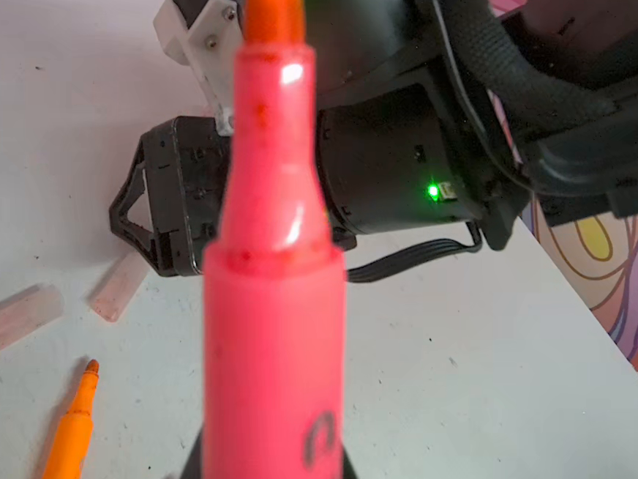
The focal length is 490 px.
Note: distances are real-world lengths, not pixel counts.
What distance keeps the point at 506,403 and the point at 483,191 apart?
12.79 inches

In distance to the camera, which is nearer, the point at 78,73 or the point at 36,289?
the point at 36,289

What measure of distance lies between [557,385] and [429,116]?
429 mm

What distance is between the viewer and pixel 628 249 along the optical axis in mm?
679

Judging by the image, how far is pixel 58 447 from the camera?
0.212 metres

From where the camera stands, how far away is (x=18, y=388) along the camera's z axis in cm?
21.9

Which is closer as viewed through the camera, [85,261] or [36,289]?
[36,289]

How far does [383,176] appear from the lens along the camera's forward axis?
178mm

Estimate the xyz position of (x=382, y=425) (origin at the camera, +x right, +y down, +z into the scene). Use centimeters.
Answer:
(3.9, 11.0, 35.2)

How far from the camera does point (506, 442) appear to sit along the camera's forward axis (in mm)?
425

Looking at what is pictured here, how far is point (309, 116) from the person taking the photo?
0.059m

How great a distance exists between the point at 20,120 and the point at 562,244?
0.683m

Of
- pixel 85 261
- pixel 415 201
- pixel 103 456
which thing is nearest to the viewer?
pixel 415 201

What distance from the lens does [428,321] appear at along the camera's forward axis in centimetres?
44.2

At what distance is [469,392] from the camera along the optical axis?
0.427 metres

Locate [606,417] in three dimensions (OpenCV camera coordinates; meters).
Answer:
(0.275, 0.154, 0.545)

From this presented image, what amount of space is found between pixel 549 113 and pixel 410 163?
1.78 inches

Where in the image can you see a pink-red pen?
(274, 308)
